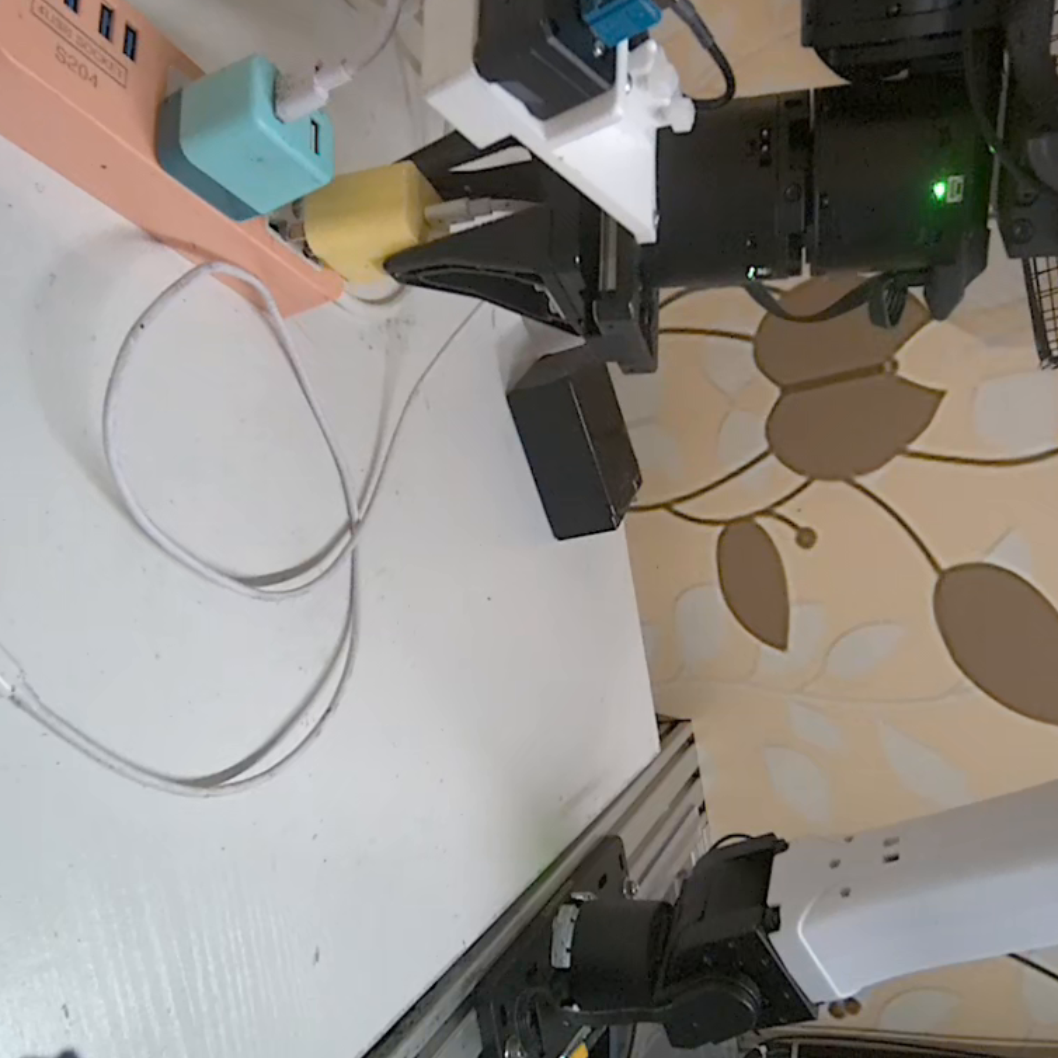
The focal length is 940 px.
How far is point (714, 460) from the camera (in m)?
0.800
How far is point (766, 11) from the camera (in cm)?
73.2
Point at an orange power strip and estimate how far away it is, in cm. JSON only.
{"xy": [37, 49], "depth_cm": 27.9}
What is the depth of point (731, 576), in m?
0.807
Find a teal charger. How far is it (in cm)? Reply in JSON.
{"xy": [251, 162], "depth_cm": 31.5}
